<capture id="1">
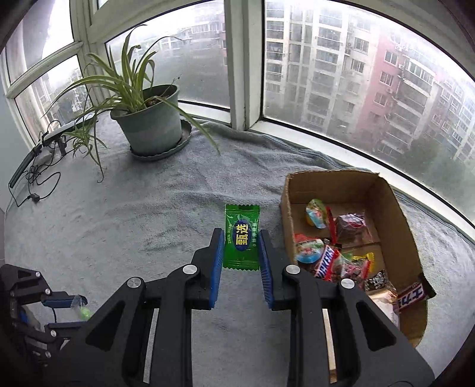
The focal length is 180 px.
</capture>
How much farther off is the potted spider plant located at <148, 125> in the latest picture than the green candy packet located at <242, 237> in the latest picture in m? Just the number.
0.164

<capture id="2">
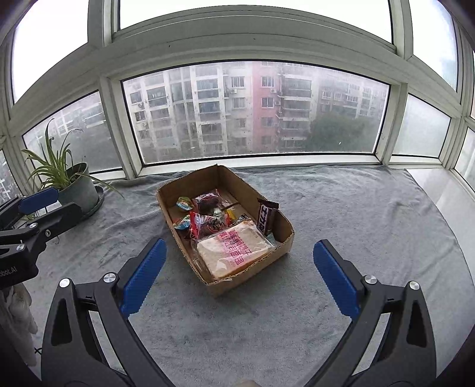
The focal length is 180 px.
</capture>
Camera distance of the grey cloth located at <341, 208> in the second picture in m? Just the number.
0.388

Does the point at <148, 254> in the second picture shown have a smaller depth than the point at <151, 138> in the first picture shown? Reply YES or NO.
YES.

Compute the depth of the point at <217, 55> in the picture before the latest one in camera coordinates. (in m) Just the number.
0.324

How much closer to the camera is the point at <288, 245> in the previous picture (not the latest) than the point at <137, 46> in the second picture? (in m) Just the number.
0.071

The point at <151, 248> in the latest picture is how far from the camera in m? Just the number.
0.091

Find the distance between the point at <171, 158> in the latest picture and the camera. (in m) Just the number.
0.528

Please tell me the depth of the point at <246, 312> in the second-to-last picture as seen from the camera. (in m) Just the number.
0.173

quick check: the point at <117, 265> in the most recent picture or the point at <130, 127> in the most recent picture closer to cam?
point at <117, 265> in the most recent picture

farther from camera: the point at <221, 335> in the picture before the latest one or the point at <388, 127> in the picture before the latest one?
point at <388, 127> in the picture before the latest one

